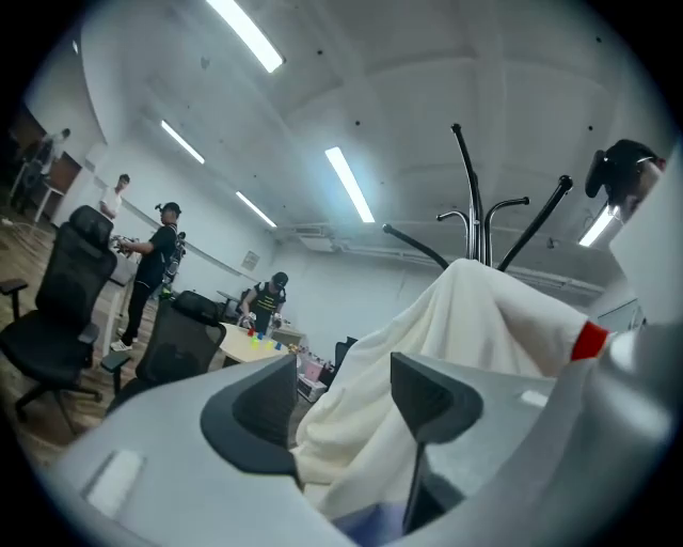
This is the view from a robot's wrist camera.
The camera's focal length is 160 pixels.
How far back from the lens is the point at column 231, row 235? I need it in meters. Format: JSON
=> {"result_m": 3.827}
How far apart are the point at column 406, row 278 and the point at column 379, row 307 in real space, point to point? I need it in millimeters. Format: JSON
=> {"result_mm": 750}
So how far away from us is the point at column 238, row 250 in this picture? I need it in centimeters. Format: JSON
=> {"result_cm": 409.9}
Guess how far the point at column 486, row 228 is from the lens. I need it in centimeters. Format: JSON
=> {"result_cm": 25.7}
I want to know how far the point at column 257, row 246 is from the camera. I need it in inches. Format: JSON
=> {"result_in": 179.2}
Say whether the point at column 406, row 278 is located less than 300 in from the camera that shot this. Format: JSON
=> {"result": true}
